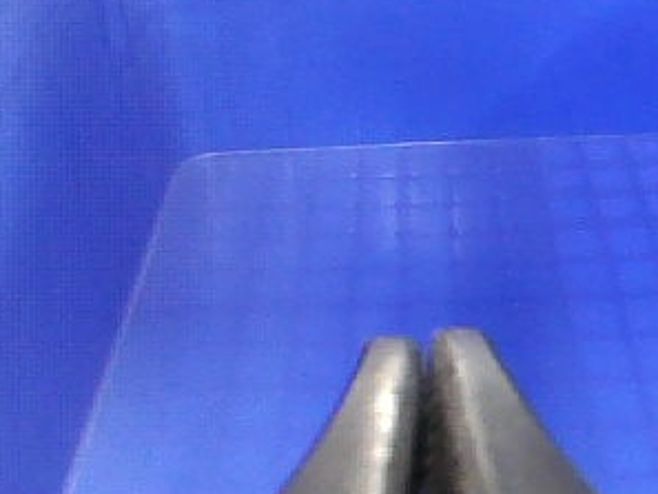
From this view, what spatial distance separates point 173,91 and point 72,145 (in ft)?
0.374

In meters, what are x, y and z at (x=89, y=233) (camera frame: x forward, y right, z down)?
(0.394, -0.083, -0.005)

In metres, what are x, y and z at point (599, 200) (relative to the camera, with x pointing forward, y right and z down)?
(0.461, 0.116, -0.019)

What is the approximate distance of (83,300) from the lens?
387 mm

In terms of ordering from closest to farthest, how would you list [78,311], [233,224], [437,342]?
[437,342] → [78,311] → [233,224]

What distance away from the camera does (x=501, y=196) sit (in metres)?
0.470

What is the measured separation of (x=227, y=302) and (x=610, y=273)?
0.149 meters

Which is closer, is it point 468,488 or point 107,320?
point 468,488

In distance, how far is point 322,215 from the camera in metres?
0.468

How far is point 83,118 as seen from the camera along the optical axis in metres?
0.390

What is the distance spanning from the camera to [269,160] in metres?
0.503

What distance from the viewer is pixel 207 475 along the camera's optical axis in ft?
1.179

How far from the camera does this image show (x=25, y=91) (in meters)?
0.342

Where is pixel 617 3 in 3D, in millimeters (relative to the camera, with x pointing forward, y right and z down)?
(456, 124, -105)

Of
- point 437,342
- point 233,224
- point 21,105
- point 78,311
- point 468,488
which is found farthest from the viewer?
point 233,224

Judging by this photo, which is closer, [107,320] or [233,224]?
[107,320]

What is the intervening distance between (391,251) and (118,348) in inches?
4.40

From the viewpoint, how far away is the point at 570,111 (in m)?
0.491

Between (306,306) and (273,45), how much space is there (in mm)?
125

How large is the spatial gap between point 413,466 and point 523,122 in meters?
0.412

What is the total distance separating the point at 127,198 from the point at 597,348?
0.188m

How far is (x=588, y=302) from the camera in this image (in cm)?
41.2

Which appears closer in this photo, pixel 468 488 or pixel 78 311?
pixel 468 488
